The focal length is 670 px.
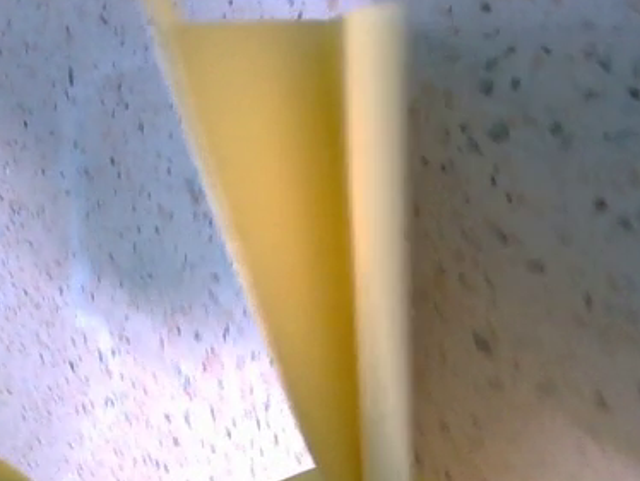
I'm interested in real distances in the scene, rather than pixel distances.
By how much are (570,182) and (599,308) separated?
0.062 ft

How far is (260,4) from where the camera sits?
133 mm

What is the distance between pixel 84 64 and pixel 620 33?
149 millimetres

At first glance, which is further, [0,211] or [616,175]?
[0,211]

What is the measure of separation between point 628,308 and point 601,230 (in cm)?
1.2

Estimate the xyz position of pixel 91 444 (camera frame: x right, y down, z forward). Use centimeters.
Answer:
(-8.4, 7.5, 24.8)

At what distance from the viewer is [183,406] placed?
0.626 feet

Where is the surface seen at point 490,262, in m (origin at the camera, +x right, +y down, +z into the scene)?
(0.027, 0.004, 0.107)

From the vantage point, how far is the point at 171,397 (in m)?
0.195

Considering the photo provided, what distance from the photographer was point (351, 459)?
85 mm

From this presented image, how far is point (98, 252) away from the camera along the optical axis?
0.208 m

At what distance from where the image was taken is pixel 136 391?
21.1cm

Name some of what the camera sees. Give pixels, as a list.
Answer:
- paper (283, 213)

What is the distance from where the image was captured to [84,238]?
0.700 feet

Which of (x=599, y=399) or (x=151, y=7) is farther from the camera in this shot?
(x=151, y=7)

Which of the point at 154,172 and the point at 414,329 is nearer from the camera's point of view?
the point at 414,329

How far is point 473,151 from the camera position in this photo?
0.345ft

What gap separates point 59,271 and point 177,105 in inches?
3.98
